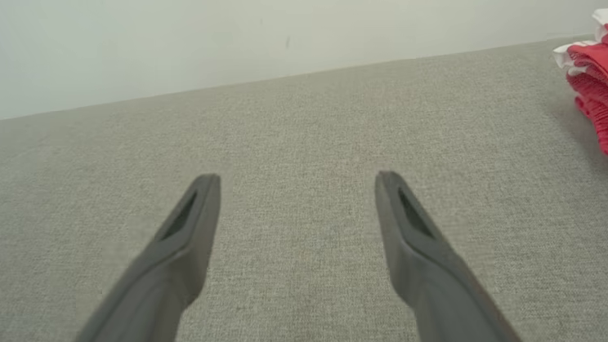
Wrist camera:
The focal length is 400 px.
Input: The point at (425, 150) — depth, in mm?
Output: It's about 278 mm away.
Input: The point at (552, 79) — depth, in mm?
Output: It's about 334 mm away.
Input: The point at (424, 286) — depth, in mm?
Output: It's about 80 mm away.
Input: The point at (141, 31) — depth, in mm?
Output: It's about 644 mm away.
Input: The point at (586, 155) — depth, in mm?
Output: It's about 247 mm away.
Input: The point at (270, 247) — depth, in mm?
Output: It's about 234 mm away.
